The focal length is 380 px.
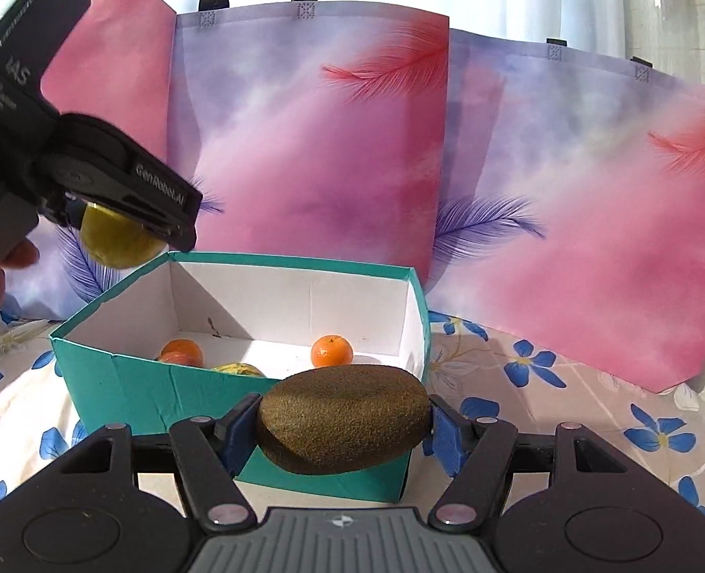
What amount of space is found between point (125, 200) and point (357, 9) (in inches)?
14.38

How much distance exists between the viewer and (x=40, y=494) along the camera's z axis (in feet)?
0.15

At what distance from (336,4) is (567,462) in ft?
1.51

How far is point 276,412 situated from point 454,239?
43.5 cm

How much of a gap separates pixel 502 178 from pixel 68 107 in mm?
574

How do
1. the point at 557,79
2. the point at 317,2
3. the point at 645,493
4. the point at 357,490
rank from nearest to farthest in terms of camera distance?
the point at 645,493
the point at 357,490
the point at 317,2
the point at 557,79

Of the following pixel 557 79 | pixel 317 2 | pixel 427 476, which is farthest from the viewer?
pixel 557 79

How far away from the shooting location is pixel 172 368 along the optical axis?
0.22 metres

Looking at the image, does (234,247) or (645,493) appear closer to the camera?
(645,493)

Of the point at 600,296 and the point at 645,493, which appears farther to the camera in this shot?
the point at 600,296

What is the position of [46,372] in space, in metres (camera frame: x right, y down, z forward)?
(-0.363, 0.096, 0.342)

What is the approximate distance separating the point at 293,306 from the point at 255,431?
0.31 metres

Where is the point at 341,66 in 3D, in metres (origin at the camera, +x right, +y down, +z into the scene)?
(-0.010, -0.247, 0.383)

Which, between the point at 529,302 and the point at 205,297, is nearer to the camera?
the point at 205,297

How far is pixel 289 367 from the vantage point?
0.40 m

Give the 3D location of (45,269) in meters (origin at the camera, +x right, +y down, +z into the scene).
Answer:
(-0.435, -0.031, 0.421)

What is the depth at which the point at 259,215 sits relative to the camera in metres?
0.45

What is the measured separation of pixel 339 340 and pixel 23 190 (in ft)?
1.04

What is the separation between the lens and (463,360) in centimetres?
43.2

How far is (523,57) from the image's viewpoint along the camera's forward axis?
1.348ft

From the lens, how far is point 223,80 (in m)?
0.39

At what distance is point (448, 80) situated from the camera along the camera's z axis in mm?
407

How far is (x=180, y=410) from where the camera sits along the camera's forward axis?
0.760 feet
